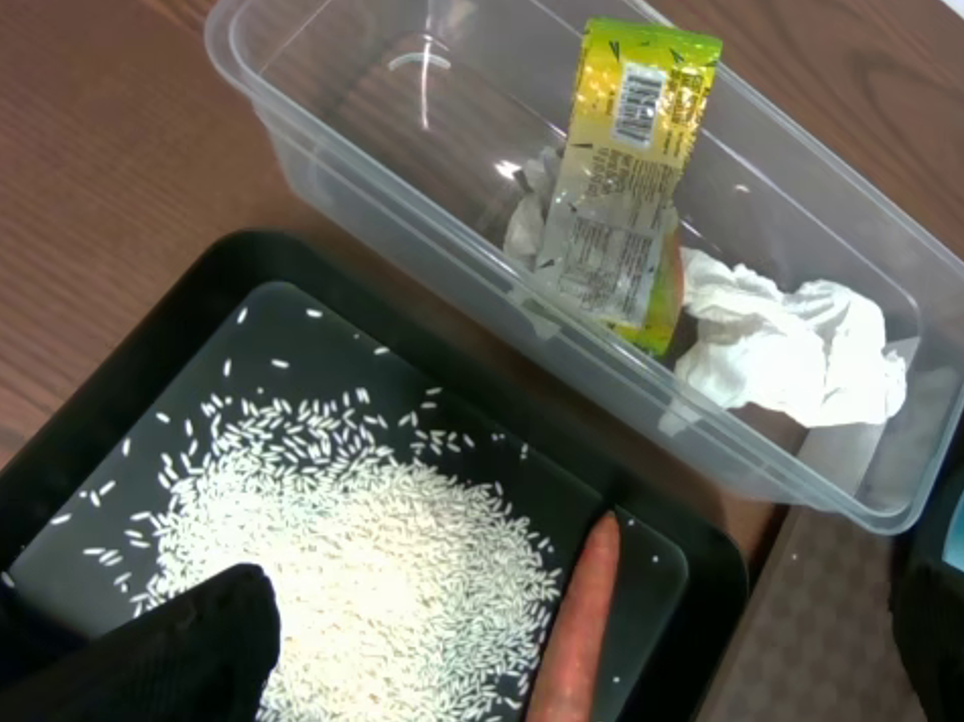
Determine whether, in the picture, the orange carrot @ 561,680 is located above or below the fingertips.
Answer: Below
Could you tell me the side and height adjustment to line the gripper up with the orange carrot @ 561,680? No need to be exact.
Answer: Left by 1cm, then down by 17cm
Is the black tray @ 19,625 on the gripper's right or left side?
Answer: Left
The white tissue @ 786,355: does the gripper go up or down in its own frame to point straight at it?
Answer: Down
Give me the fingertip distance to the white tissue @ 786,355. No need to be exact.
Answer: Approximately 23cm
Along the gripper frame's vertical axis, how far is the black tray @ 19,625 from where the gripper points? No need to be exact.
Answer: Down by 12cm
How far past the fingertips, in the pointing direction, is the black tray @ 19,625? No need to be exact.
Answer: Approximately 11cm
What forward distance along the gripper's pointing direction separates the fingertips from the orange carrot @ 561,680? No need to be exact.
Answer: Approximately 12cm
